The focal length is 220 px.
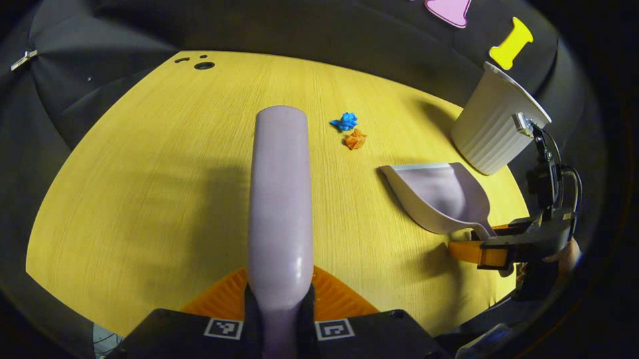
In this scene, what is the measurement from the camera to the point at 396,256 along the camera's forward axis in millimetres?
250

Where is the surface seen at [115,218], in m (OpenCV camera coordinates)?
(-0.234, 0.057, 0.162)

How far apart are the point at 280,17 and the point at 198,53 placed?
26.7 cm

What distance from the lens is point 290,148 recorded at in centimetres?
12.2

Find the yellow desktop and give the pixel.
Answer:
(150, 193)

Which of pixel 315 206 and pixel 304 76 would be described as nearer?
pixel 315 206

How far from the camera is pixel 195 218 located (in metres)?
0.204

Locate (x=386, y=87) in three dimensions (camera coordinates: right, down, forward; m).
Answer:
(0.210, -0.297, 0.555)

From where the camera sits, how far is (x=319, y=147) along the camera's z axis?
12.84 inches

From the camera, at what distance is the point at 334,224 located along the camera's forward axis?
254 millimetres

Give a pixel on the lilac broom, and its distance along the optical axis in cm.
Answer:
[280,193], 11.1 cm

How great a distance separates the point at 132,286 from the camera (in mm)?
130

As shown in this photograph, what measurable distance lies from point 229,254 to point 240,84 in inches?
14.59

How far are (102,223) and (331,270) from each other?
11.06 inches

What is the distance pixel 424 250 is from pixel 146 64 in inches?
31.72

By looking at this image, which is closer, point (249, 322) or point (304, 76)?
point (249, 322)

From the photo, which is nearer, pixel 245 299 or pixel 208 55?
pixel 245 299

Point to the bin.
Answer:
(495, 126)

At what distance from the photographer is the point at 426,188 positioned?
13.25 inches

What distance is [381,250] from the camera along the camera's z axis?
0.821 feet

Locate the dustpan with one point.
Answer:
[438, 196]
